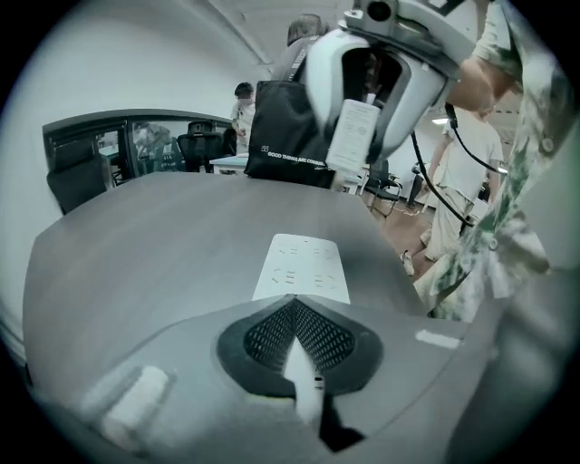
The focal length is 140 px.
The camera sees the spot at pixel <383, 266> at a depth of 17.7 cm.
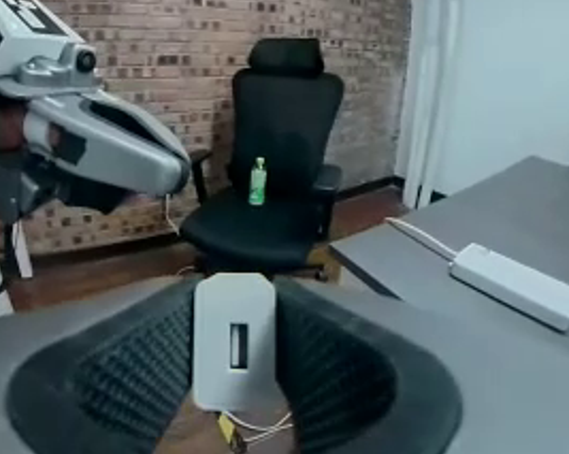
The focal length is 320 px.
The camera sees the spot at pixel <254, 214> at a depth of 125.3 cm.
